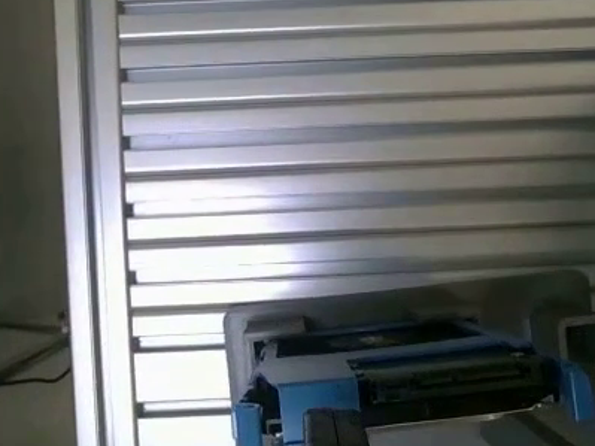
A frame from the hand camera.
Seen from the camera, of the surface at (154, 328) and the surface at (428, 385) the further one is the surface at (154, 328).
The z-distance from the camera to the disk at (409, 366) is 8 inches.
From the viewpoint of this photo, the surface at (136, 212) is 14 inches away.
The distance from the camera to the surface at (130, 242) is 14 inches.
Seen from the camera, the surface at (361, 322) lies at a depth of 13 inches.
